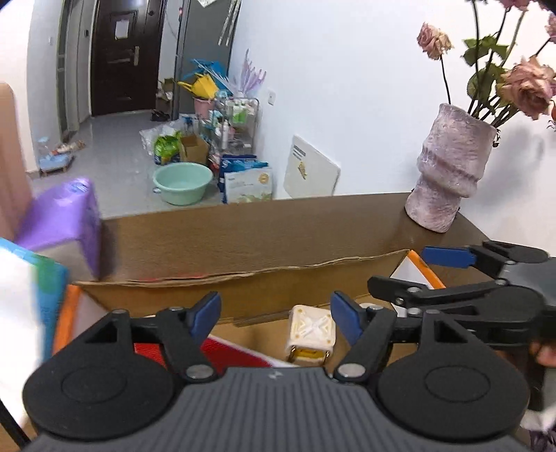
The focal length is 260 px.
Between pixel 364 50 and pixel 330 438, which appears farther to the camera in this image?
pixel 364 50

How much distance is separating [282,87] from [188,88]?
129.8 centimetres

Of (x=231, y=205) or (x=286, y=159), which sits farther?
(x=286, y=159)

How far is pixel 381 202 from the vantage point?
1.657 feet

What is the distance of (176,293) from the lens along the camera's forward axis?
0.194m

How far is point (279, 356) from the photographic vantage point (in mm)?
215

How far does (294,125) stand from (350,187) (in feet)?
1.802

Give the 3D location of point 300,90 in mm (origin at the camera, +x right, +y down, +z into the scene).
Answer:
(122, -747, 1229)

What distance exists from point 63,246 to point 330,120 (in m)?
1.098

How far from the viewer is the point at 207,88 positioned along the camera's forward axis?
2010 millimetres

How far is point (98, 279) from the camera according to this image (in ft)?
0.786

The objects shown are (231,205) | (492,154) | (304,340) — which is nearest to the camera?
(304,340)

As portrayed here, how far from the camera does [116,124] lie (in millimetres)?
2927

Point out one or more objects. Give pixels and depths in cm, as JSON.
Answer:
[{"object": "open cardboard box", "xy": [243, 289], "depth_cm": 21.5}]

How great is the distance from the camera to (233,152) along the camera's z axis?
1.828 meters

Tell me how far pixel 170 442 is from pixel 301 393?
1.24 inches

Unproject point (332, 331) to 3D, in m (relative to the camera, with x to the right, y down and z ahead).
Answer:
(0.048, 0.086, 0.211)

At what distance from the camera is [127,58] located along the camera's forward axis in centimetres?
288.1
